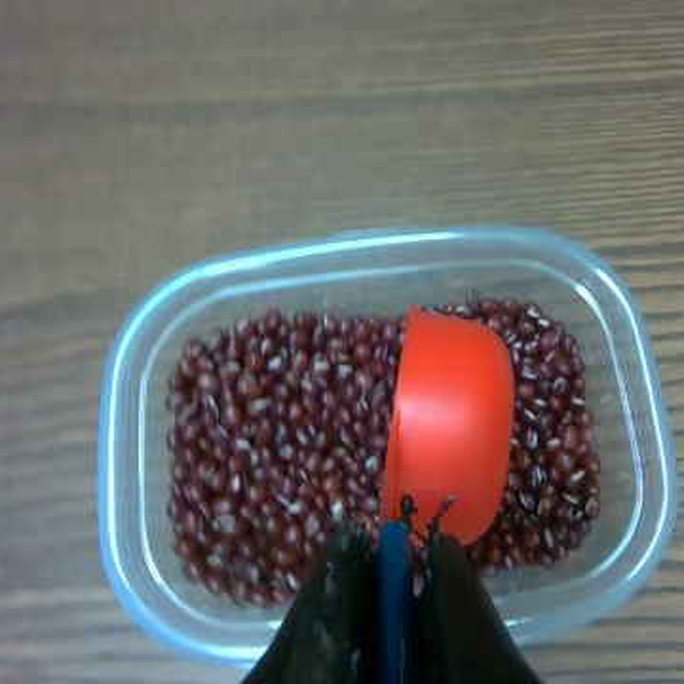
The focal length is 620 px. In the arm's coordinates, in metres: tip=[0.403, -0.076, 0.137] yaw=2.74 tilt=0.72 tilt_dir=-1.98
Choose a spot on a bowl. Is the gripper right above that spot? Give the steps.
Bowl: pixel (373, 272)
Spot straight below the gripper: (410, 539)
Offset right in the image: about -0.012 m
Offset up in the image: about 0.081 m
Image right, in the arm's axes = (cos(yaw), sin(yaw)) = (cos(2.74), sin(2.74)) = (-0.920, 0.391)
Image up, in the arm's axes = (-sin(yaw), cos(yaw)) = (-0.391, -0.920)
Move = offset right * image right + offset up * image up = -0.012 * (-0.920, 0.391) + 0.081 * (-0.391, -0.920) = (-0.021, -0.079) m
Goal = tip + move = (0.403, -0.076) + (-0.021, -0.079) = (0.382, -0.155) m
Length of the move = sqrt((-0.021)^2 + (-0.079)^2) = 0.082 m
Lined up (within 0.02 m)? 0.082 >= 0.02, so no
